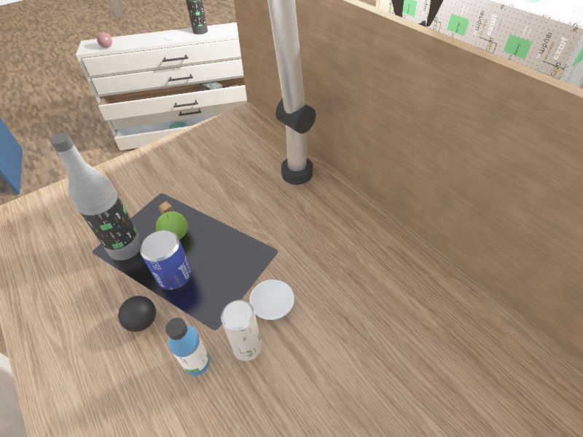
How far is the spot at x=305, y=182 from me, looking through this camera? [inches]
Relative to the camera, the spot at x=305, y=182 sits at a depth of 37.9 inches.
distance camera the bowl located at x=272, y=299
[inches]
The z-distance from the camera to the bowl located at x=272, y=299 is 29.3 inches.
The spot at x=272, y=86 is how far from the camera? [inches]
From the lens, the spot at x=272, y=86 is about 41.7 inches away.
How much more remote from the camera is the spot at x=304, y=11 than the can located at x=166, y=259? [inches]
The depth of the spot at x=304, y=11 minus the depth of the can located at x=166, y=259 comes out to 4.1 inches.
